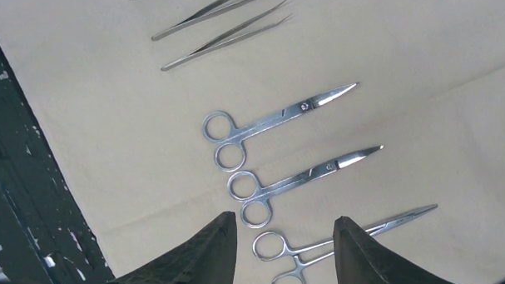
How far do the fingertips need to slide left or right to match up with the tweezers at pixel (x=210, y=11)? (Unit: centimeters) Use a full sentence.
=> Laterally, the tweezers at pixel (x=210, y=11) lies away from the gripper tips by 6 cm left.
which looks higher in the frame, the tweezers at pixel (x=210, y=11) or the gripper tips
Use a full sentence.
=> The tweezers at pixel (x=210, y=11) is higher in the frame.
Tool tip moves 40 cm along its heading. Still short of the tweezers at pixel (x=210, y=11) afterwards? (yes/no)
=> No
